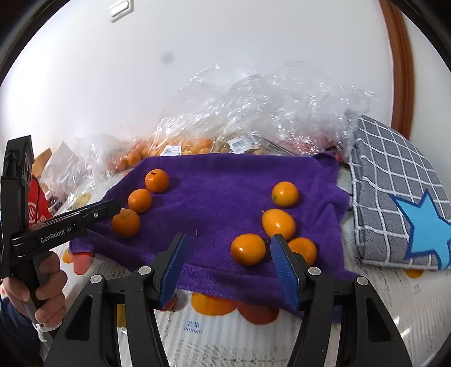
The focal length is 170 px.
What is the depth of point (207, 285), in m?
0.132
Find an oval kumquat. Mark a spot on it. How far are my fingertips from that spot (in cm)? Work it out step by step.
Where the fingertips would meet: pixel (230, 240), depth ≈ 12.9 cm
Oval kumquat: pixel (278, 224), depth ≈ 16.9 cm
Forward = object depth - fingertip depth = 16.9 - 12.9 = 4.0 cm
Right of the fingertips ≈ 4.9 cm
Down from the fingertips ≈ -0.4 cm
Straight-line distance = sqrt(forward^2 + right^2 + down^2) = sqrt(4.0^2 + 4.9^2 + (-0.4)^2) = 6.3 cm
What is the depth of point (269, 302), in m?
0.122
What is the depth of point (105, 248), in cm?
17.0
